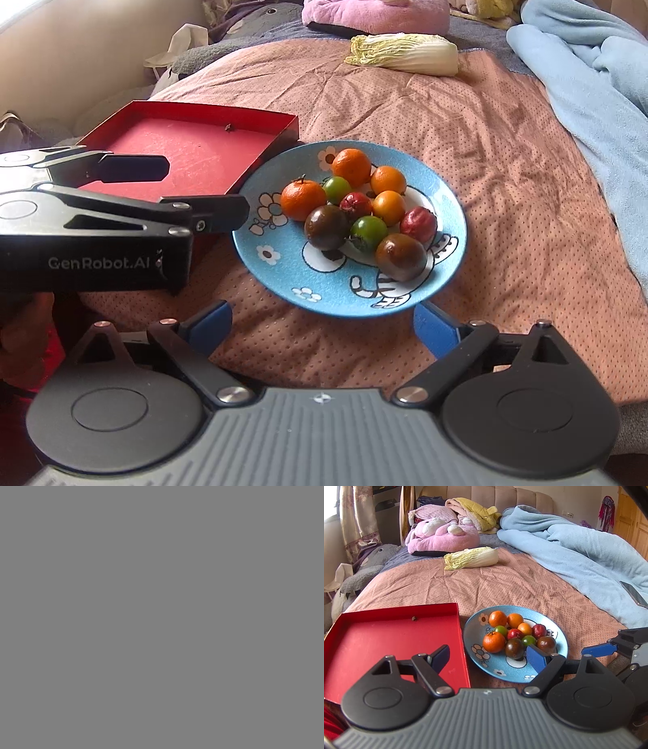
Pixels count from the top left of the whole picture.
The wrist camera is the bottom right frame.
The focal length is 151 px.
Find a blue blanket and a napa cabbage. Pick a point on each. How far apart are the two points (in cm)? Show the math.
Blue blanket: pixel (587, 552), depth ~ 50.6 cm
Napa cabbage: pixel (471, 557), depth ~ 53.0 cm
Offset in the image plane ~ 48.5 cm
Depth offset = 53.0 - 50.6 = 2.4 cm
Distance = sqrt(offset in the image plane**2 + depth offset**2) = sqrt(48.5**2 + 2.4**2) = 48.6 cm
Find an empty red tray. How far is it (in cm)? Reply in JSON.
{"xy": [384, 635], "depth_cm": 26.6}
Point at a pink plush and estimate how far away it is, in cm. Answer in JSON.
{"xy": [443, 536], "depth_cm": 59.0}
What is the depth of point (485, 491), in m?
1.501
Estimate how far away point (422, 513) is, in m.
1.009
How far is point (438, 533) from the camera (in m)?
0.602
